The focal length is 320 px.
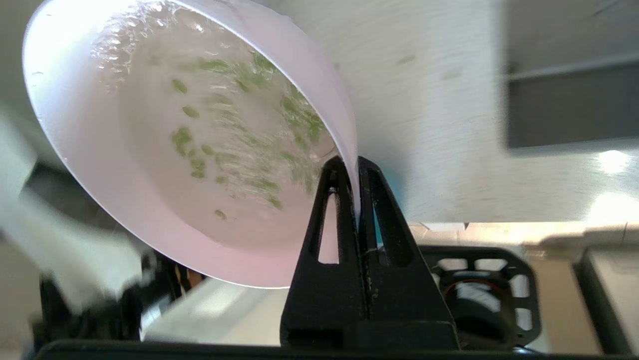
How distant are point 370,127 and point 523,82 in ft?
0.582

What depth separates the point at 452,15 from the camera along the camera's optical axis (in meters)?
0.331

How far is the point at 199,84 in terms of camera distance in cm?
14.5

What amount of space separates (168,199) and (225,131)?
0.155 ft

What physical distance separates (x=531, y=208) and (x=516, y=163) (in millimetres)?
64

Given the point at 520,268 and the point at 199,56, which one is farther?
the point at 520,268

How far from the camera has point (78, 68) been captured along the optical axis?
0.121 metres

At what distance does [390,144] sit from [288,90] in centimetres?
30.8

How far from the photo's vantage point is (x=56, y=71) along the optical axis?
115 mm

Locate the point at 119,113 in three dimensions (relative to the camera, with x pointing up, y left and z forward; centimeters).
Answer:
(3.0, 9.1, 14.4)

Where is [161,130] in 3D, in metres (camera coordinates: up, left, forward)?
(0.024, 0.078, 0.156)

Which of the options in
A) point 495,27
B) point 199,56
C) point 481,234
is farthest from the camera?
point 481,234

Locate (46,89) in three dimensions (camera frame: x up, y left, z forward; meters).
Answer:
(0.033, 0.100, 0.116)

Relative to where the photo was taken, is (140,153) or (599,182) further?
(599,182)

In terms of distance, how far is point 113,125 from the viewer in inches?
5.66

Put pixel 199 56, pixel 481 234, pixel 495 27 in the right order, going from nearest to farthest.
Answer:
pixel 199 56 → pixel 495 27 → pixel 481 234

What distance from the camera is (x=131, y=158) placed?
154mm

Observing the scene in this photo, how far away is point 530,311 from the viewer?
0.422 m

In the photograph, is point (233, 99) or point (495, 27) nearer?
point (233, 99)

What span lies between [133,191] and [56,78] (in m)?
0.057

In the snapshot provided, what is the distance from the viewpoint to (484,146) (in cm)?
38.5

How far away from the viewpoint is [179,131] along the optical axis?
15.9 centimetres

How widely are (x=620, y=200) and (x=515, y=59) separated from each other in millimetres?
197
